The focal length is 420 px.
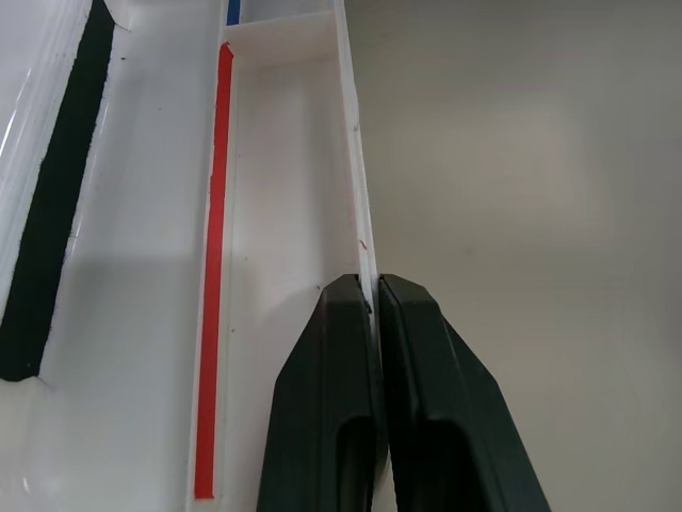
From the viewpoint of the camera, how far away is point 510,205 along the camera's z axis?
0.125 metres

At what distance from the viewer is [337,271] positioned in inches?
4.29

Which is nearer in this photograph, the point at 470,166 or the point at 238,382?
the point at 238,382

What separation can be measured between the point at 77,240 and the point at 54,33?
0.202 ft

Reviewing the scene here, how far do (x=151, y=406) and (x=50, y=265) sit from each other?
0.046 m

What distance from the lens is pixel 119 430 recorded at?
0.321 feet

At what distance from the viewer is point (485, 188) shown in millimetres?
127

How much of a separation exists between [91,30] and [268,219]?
0.084 meters

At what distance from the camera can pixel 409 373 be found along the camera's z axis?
0.210ft

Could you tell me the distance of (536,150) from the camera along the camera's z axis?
0.133 meters

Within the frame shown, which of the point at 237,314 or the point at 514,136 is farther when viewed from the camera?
the point at 514,136

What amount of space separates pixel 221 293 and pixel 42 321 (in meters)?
0.045

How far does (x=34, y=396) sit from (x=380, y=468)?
0.086m

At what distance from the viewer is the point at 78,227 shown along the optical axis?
117 millimetres

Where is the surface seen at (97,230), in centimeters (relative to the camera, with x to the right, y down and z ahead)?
(-6.8, -0.8, 11.7)

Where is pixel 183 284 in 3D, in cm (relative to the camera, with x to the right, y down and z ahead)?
(-4.2, 0.7, 11.2)

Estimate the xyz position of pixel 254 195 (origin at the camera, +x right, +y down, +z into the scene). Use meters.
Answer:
(-0.025, -0.018, 0.122)

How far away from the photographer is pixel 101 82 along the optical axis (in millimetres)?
132

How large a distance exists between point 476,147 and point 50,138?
0.124 m

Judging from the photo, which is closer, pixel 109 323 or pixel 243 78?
pixel 109 323

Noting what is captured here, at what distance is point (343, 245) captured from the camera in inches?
4.41
